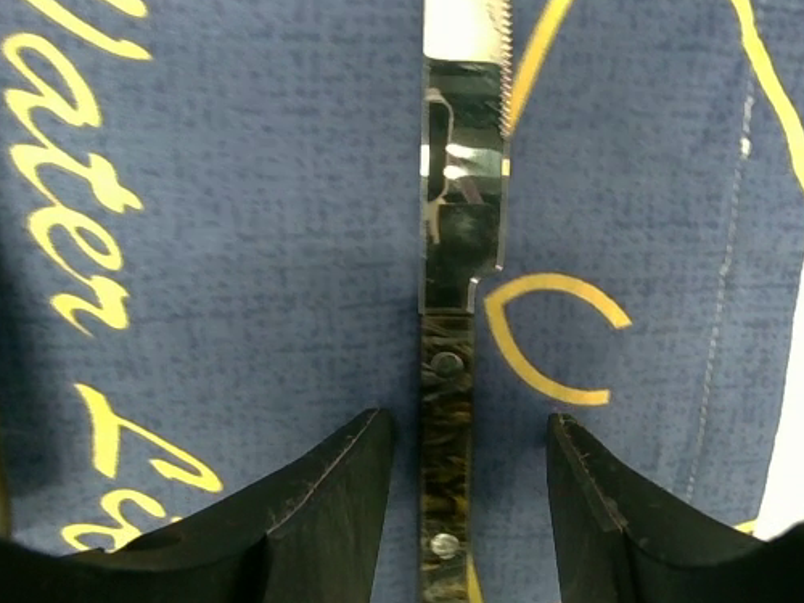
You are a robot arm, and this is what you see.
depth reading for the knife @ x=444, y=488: 14.9 centimetres.
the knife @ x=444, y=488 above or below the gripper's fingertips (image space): Below.
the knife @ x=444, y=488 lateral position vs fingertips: Left 0.6 centimetres.
